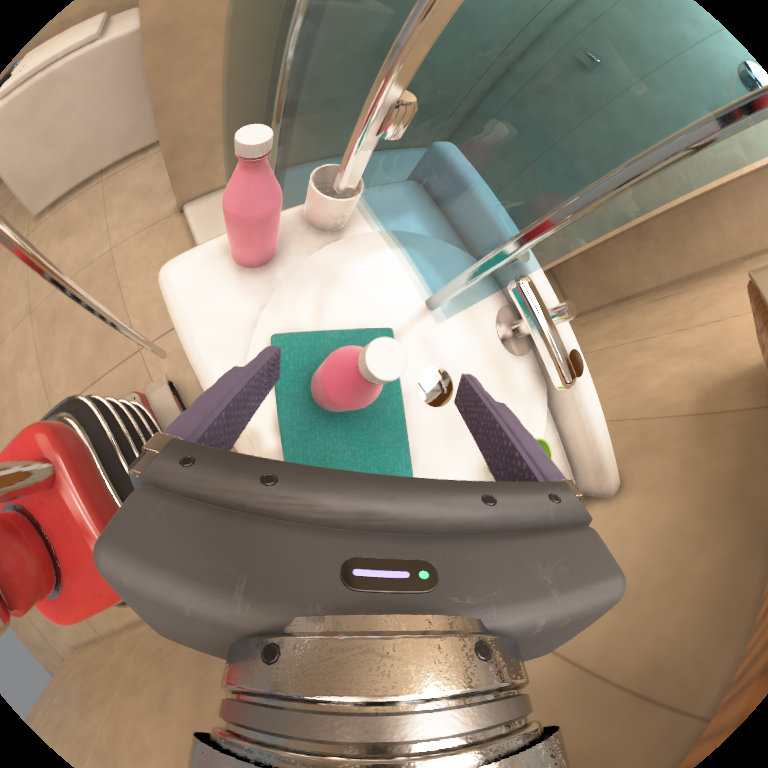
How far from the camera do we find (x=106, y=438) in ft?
1.45

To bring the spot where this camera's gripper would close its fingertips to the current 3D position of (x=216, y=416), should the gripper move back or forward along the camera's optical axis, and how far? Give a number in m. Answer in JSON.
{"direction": "back", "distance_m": 0.102}

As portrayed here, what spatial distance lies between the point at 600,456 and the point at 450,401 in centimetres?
33.2

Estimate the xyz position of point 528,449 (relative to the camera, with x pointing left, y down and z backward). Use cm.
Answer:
(-6.6, 3.0, -12.2)

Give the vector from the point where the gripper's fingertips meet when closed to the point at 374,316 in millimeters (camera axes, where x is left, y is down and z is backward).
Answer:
(2, -79, -162)

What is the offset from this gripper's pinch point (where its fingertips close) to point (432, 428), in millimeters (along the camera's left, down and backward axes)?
(-73, 64, -172)

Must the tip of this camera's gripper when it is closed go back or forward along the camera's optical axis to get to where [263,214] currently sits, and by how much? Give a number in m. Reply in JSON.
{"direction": "forward", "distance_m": 0.031}

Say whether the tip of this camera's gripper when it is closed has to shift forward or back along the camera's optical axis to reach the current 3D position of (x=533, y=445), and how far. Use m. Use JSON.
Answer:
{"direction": "back", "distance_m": 0.081}

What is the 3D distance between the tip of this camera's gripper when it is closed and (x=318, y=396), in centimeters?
9.4

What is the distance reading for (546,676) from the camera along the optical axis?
212mm

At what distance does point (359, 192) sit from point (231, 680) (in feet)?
1.34

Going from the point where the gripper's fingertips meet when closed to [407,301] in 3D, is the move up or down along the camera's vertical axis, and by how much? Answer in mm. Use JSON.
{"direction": "up", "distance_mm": 105}

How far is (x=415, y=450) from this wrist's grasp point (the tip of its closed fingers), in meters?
0.19

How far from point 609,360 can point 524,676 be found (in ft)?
4.32

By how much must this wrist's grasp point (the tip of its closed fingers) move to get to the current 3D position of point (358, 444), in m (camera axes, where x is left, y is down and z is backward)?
(0.019, 0.074, -0.123)

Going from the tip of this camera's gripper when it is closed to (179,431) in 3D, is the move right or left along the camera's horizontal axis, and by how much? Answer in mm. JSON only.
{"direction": "left", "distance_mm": 66}

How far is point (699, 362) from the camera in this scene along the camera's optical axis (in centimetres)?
52.7

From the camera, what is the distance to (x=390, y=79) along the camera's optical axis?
153 mm

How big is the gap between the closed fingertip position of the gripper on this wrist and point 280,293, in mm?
200

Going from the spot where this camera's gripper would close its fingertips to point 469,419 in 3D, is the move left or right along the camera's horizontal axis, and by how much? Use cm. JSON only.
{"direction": "right", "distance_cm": 6.4}
